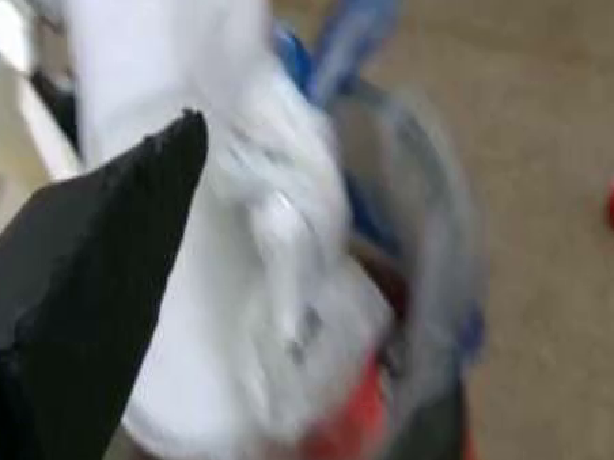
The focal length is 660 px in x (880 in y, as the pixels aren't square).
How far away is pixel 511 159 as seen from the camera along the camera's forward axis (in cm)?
85.3

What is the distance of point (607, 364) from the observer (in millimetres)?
650

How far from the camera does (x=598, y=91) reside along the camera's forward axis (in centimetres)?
89.6

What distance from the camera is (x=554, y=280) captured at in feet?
2.376

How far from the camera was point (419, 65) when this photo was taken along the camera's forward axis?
3.343 feet

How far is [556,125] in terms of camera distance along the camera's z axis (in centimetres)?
87.3

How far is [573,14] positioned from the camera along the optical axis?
1015mm

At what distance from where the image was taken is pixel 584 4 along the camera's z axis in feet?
3.377
